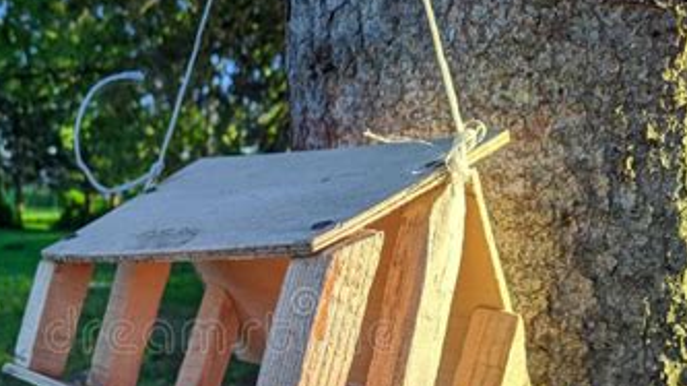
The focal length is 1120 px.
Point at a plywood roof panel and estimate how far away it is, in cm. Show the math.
Location: (267, 203)
Edge pixels: (44, 252), (506, 141)
Apparent size = √((506 − 44)² + (252 − 141)²) = 475 px
Physical size ≈ 24.5 cm
Distance = focal length × physical size ÷ apparent size = 1120 × 24.5 ÷ 475 = 57.8 cm
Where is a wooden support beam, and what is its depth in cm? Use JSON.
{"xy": [407, 343], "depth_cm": 53.9}
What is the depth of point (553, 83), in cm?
60.1
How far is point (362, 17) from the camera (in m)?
0.650
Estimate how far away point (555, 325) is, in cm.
61.6
